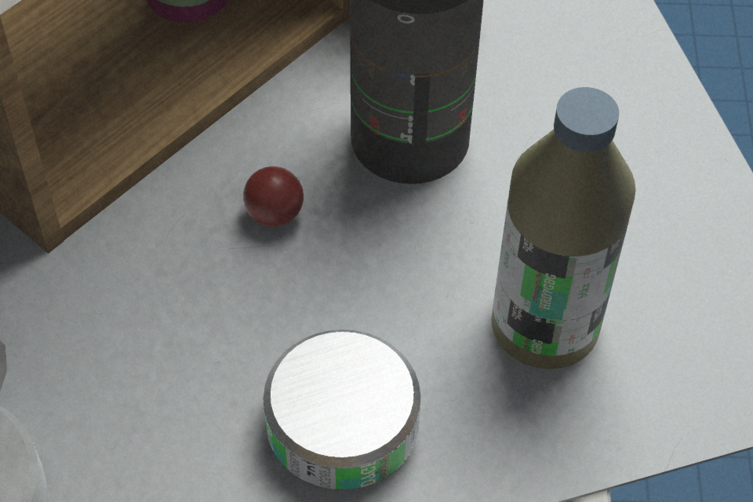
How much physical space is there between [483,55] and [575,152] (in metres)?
0.28

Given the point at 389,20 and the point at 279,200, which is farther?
the point at 279,200

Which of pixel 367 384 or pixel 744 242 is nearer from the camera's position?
pixel 367 384

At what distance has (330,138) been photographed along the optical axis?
92.9 cm

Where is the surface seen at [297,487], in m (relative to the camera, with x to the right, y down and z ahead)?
(-0.043, 0.128, 0.789)

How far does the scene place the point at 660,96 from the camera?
953 mm

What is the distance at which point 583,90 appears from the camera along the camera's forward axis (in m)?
0.70

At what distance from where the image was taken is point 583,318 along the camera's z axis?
31.31 inches

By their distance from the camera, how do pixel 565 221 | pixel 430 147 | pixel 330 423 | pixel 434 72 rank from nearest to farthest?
pixel 565 221 < pixel 330 423 < pixel 434 72 < pixel 430 147

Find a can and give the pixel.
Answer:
[342,409]

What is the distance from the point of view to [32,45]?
3.134ft

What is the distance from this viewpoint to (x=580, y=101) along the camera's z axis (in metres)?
0.70

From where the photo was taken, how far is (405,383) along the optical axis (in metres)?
0.79

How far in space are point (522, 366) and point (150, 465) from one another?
0.22 m

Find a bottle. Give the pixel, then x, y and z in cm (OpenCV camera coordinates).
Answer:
(563, 235), at (9.3, -0.8, 72.8)

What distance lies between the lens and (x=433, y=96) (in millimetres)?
843

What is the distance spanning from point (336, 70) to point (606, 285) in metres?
0.27

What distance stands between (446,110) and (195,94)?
0.17m

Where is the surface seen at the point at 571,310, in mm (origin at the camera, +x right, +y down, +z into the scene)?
(105, 32, 783)
